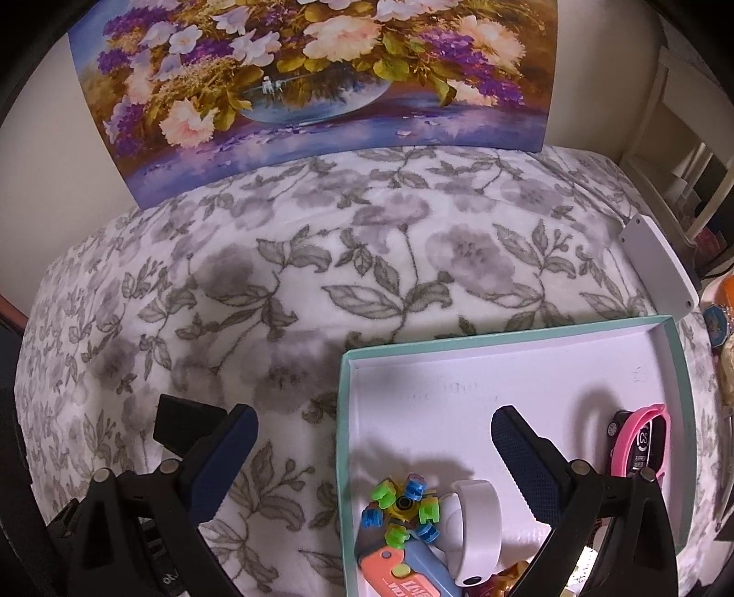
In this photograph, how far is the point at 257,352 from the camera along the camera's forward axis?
0.191m

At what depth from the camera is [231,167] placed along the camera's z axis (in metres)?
0.285

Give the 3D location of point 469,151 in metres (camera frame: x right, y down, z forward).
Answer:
(0.115, -0.202, 0.274)

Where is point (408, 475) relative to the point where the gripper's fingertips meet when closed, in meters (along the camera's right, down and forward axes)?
(0.021, 0.055, 0.023)

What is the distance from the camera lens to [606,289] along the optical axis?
19.2cm

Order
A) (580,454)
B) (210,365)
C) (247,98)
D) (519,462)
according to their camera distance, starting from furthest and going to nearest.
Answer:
(247,98) → (210,365) → (580,454) → (519,462)

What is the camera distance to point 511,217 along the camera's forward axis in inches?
8.72

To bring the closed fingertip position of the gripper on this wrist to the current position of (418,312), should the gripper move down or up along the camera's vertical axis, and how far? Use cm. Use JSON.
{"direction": "up", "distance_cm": 4.4}

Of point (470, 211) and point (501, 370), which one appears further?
point (470, 211)

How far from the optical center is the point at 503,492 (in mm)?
140

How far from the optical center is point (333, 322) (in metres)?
0.199

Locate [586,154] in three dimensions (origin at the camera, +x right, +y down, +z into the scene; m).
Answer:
(0.328, -0.258, 0.279)

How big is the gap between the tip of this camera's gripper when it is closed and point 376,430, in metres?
0.047

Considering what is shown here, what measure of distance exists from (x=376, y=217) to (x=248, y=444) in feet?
0.667

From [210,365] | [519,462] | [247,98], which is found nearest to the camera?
[519,462]

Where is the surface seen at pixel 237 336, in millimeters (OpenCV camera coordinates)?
(-102, 10, 197)

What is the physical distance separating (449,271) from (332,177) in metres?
0.161

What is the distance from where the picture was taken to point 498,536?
0.095m

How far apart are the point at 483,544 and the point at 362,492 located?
0.081 meters

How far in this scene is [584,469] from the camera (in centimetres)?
5.9

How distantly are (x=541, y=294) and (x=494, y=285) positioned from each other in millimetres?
42

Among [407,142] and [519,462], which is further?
[407,142]

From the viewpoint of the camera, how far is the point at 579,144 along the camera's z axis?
0.307 metres

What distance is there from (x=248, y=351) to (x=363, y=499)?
0.129 m

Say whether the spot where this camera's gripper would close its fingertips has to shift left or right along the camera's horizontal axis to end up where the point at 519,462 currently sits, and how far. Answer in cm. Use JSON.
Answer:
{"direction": "right", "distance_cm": 5.1}

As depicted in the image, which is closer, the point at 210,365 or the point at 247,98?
the point at 210,365

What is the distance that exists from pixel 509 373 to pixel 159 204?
476 millimetres
